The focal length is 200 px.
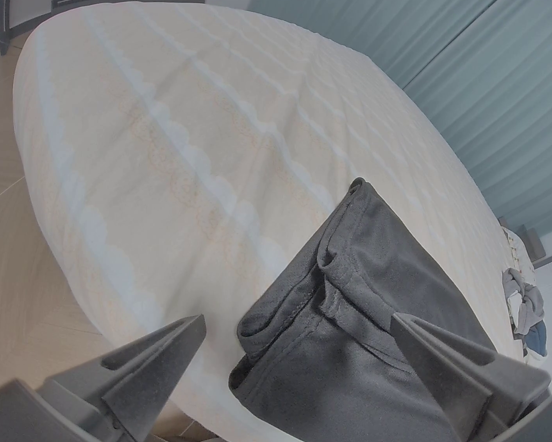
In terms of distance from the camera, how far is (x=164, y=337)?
69 millimetres

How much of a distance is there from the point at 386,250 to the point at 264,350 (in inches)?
4.94

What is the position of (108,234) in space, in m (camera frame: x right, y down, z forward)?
(-0.088, 0.007, 0.091)

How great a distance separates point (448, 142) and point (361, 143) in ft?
4.888

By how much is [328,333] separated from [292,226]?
75 mm

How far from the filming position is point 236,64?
0.694ft

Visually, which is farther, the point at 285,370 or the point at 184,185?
the point at 184,185

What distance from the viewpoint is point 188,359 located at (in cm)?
7.8

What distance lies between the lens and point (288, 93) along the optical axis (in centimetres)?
22.5

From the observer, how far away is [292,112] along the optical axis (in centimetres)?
21.0

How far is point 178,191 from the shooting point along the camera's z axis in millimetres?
117

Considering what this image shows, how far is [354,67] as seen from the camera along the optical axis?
0.526 m

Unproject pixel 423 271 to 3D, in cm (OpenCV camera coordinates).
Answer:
(14.7, 5.2, 17.0)

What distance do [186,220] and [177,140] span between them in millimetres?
63

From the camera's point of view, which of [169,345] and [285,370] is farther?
[285,370]

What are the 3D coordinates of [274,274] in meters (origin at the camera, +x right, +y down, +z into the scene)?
(-0.001, 0.032, 0.122)

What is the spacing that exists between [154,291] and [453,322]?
0.287m

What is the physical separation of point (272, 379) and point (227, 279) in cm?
5.8

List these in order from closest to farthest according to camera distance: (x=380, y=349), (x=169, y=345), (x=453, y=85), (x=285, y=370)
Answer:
1. (x=169, y=345)
2. (x=285, y=370)
3. (x=380, y=349)
4. (x=453, y=85)

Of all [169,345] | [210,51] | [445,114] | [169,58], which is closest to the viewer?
[169,345]

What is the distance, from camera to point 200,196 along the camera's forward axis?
0.402 ft

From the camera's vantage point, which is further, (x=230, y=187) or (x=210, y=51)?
(x=210, y=51)

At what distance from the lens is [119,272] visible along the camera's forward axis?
0.285 ft
